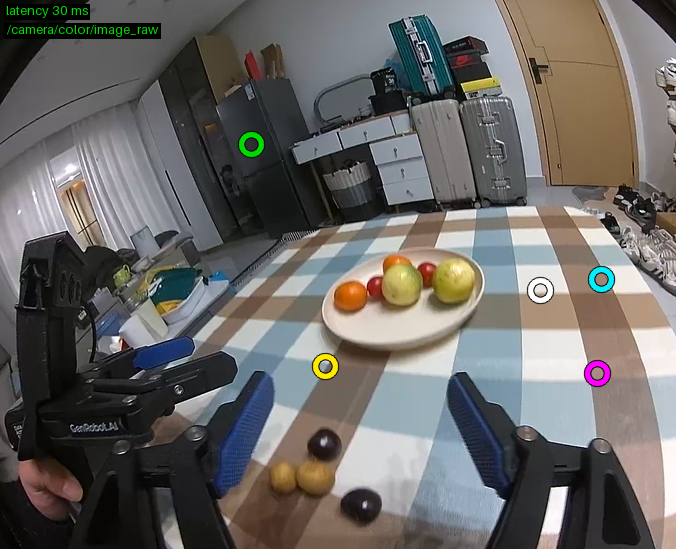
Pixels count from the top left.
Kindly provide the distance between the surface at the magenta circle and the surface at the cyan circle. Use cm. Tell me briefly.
Roughly 15.9 cm in a straight line.
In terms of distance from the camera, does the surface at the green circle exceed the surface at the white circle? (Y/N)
Y.
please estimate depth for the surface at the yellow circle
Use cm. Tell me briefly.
Roughly 29.4 cm from the viewpoint.
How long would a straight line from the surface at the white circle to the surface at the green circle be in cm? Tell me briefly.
Roughly 243.5 cm in a straight line.
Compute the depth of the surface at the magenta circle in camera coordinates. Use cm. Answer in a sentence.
It's 15.4 cm away.
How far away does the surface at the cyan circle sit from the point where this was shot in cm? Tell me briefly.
24.0 cm or so.
